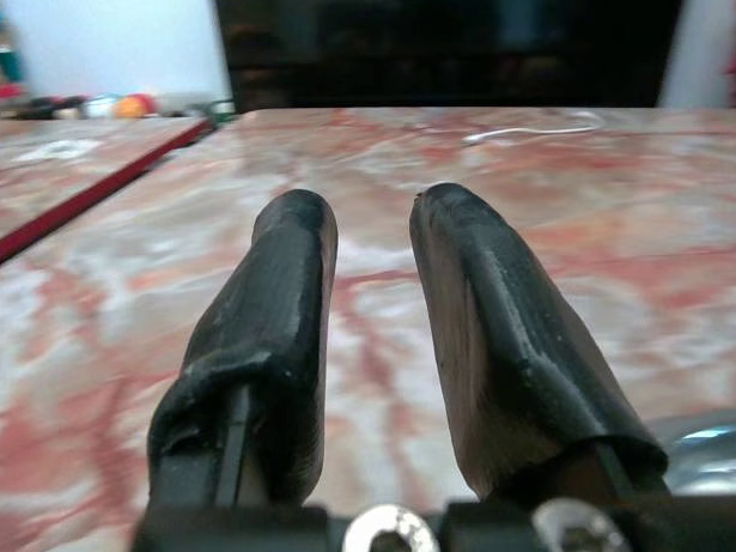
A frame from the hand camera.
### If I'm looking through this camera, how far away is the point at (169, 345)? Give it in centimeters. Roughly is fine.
The point at (169, 345) sits about 30 cm away.

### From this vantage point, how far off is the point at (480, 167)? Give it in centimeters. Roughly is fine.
Close to 56 cm.

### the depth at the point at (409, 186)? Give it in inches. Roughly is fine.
Around 20 in.

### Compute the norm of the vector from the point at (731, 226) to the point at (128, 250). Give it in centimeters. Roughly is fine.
Around 51 cm.

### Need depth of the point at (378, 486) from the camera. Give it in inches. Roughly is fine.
Roughly 8 in from the viewpoint.

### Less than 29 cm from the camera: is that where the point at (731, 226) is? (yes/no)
No.

